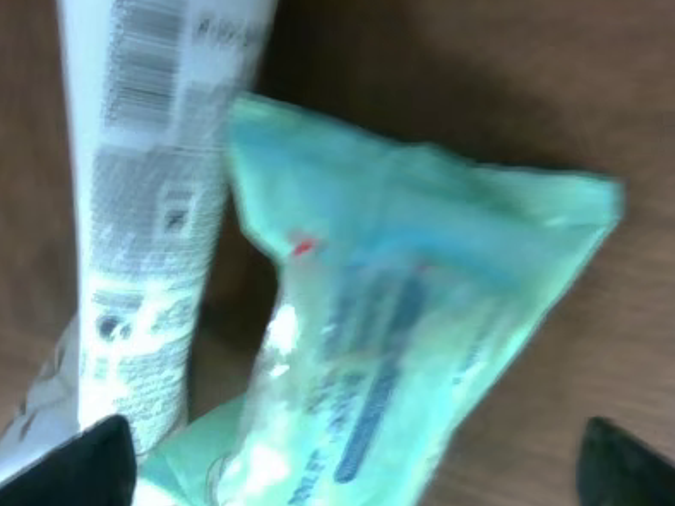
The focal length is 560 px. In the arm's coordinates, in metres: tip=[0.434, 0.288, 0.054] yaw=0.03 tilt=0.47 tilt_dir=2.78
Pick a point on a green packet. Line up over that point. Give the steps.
Green packet: at (430, 246)
Going straight down, the gripper lands at: (394, 391)
Error right in the image ≈ 0.003 m
Error up in the image ≈ 0.029 m
Image right, in the arm's axes = (cos(yaw), sin(yaw)) = (cos(0.03), sin(0.03)) = (1.000, 0.030)
Image up, in the arm's axes = (-sin(yaw), cos(yaw)) = (-0.030, 1.000)
Move = error right × image right + error up × image up = 0.003 × (1.000, 0.030) + 0.029 × (-0.030, 1.000) = (0.002, 0.029) m
Goal = tip + move = (0.434, 0.288) + (0.002, 0.029) = (0.436, 0.317) m
Length of the move = √(0.002² + 0.029²) = 0.029 m
Lined up already (within 0.02 m)? 0.029 ≥ 0.02, so no
